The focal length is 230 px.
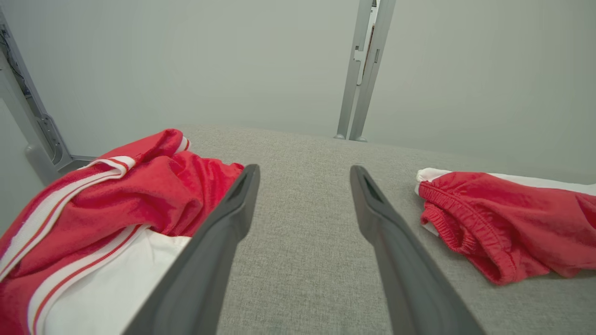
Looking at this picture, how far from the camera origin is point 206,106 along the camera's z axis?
71.4cm

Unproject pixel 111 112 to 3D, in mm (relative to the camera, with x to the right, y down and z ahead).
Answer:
(-620, -157, 737)

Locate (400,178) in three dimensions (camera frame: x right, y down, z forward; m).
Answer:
(0.147, 0.027, 0.326)

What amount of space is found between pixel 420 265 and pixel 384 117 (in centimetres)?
69.8

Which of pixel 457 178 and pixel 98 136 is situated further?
pixel 98 136

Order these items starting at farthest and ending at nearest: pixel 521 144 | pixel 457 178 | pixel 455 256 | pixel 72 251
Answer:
1. pixel 521 144
2. pixel 457 178
3. pixel 455 256
4. pixel 72 251

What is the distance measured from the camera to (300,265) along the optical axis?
0.674ft

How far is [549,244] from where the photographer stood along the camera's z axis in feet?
0.60

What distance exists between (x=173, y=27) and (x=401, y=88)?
64.7 cm

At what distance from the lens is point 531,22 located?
52.3 centimetres

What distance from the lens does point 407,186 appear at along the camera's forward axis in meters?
0.31

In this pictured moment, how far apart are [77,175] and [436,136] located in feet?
2.67

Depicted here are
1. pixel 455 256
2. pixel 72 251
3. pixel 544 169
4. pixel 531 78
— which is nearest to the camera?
pixel 72 251

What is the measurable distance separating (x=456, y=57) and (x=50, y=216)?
797mm

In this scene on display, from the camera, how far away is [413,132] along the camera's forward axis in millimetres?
713

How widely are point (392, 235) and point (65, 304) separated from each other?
0.657 feet

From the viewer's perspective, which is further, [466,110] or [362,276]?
[466,110]

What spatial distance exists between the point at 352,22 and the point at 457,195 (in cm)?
51.6

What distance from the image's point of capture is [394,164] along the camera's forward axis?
0.36 metres

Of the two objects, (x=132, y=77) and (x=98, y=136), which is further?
(x=98, y=136)

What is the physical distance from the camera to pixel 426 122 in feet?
2.26

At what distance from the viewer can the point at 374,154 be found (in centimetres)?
39.1

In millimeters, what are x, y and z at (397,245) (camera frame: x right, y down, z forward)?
(30, 26, 67)
